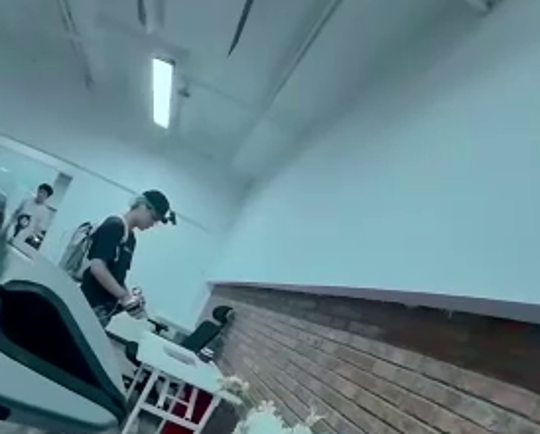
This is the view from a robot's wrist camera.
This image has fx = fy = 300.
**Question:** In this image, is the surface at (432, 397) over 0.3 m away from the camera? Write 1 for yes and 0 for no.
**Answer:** 1

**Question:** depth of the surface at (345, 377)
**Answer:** Approximately 1.0 m.

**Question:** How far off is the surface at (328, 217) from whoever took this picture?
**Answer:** Approximately 1.7 m.

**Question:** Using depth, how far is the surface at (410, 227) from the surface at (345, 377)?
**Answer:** Approximately 0.6 m.

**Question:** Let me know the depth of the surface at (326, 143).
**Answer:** Approximately 2.4 m.

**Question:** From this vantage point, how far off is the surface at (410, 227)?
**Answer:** Approximately 1.1 m.

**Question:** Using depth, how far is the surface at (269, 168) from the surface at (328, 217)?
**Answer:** Approximately 2.3 m.

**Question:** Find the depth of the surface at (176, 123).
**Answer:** Approximately 4.0 m.

